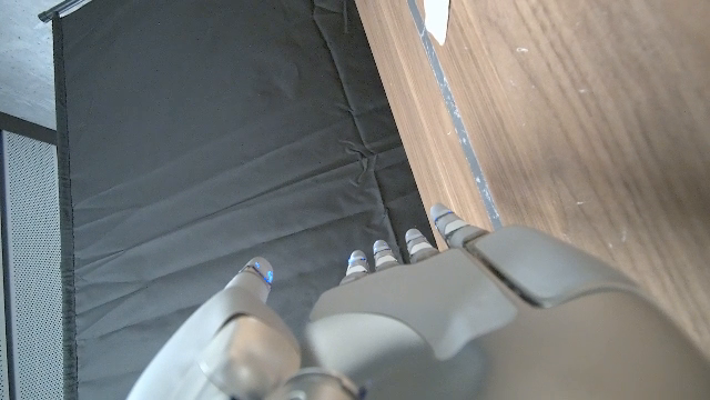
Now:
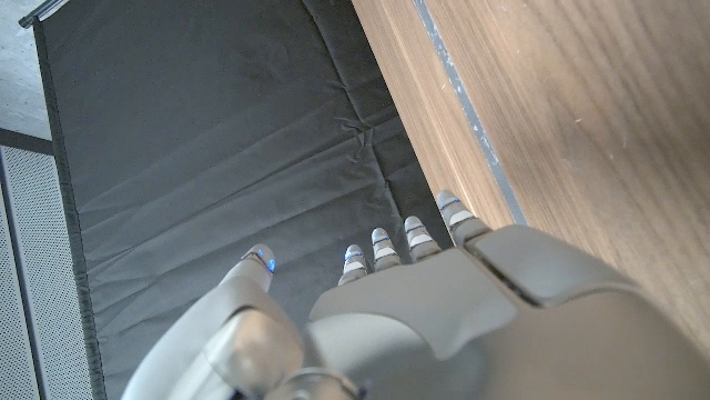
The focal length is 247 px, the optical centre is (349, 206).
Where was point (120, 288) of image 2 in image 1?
[106, 290]
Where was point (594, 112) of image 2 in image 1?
[597, 195]
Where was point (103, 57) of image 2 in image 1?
[118, 58]
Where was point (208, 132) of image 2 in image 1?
[213, 142]
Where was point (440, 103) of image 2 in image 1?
[446, 146]
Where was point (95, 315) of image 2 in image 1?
[77, 316]
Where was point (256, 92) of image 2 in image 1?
[265, 108]
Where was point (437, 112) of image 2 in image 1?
[442, 153]
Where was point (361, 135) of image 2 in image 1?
[364, 160]
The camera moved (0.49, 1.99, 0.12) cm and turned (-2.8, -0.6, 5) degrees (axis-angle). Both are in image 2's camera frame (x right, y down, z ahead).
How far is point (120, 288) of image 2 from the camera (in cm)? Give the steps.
Match in image 1: (106, 290)
Lens distortion: small, but non-square pixels can throw off triangulation
Estimated depth: about 58.7 cm
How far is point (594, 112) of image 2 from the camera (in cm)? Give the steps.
Match in image 1: (597, 195)
Lens distortion: small, but non-square pixels can throw off triangulation
Estimated depth: about 11.8 cm
